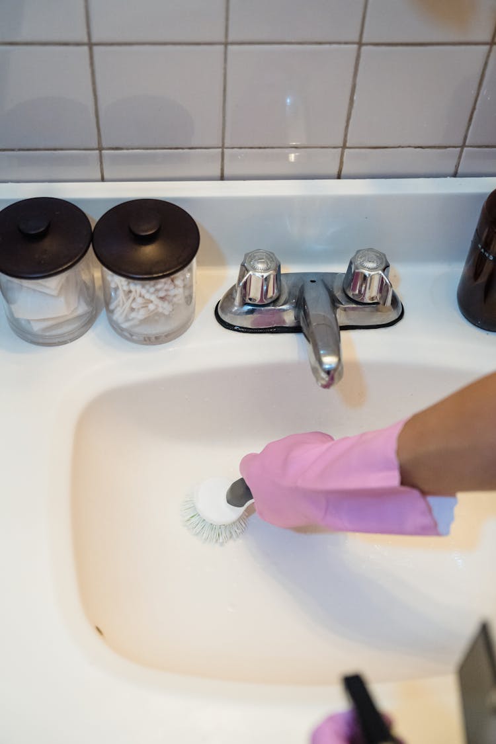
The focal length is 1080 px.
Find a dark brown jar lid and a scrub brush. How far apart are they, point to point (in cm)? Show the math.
Dark brown jar lid: pixel (145, 239), depth ≈ 91.4 cm
Scrub brush: pixel (218, 510), depth ≈ 99.0 cm
Gap across the image ≈ 24.6 cm
Depth gap = 99.0 - 91.4 = 7.6 cm
Straight-line distance = √(gap across the image² + depth gap²) = √(24.6² + 7.6²) = 25.7 cm
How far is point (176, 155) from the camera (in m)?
0.988
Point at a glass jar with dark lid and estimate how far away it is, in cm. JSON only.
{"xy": [148, 268], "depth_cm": 90.5}
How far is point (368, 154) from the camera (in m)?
1.005
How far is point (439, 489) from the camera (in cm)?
79.8
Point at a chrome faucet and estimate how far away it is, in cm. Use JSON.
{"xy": [311, 303], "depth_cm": 97.8}
